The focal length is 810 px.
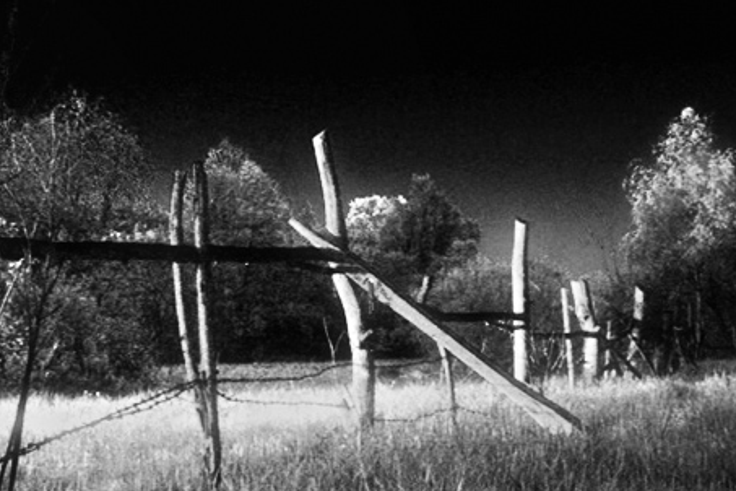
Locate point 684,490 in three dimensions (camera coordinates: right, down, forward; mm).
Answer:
(2101, 1623, 5242)

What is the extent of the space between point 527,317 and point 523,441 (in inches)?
162

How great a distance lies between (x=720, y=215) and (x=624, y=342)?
874 inches

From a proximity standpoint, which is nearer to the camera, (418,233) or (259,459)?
(259,459)

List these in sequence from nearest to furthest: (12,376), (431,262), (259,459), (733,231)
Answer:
(259,459), (12,376), (733,231), (431,262)

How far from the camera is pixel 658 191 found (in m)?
43.9

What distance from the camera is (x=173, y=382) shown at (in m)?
22.4

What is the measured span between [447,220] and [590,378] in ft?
151

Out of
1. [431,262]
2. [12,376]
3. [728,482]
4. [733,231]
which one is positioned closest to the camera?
[728,482]

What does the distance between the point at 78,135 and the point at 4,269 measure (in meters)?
18.0

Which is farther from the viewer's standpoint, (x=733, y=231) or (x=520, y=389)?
(x=733, y=231)

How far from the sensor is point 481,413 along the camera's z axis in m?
8.73

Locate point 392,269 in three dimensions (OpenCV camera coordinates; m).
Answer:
(1.67, 1.59, 54.31)

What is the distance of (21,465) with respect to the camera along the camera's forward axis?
25.5ft

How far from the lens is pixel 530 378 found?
13.0 meters

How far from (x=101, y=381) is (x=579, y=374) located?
14324 mm

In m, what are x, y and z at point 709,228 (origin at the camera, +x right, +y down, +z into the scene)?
(18.09, -0.90, 41.87)

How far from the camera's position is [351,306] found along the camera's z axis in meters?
8.57

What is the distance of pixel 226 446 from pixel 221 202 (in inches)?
1265

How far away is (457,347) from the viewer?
7.10 meters

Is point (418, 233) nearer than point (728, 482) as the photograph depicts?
No

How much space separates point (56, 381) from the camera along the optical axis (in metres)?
20.9

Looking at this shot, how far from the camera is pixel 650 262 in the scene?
1706 inches
